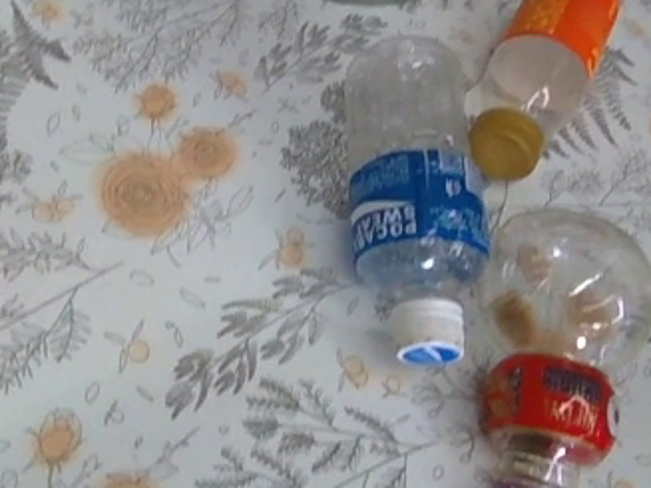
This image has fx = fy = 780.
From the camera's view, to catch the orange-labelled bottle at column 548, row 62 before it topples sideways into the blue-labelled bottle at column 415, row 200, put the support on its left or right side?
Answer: Left.
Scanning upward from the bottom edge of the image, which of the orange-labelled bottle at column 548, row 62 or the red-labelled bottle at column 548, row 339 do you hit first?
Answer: The red-labelled bottle.
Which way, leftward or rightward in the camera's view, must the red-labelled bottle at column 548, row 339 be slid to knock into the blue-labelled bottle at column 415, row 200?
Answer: Leftward.
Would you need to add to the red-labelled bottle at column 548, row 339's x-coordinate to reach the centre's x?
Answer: No.
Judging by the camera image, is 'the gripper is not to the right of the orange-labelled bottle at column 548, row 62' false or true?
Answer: True.
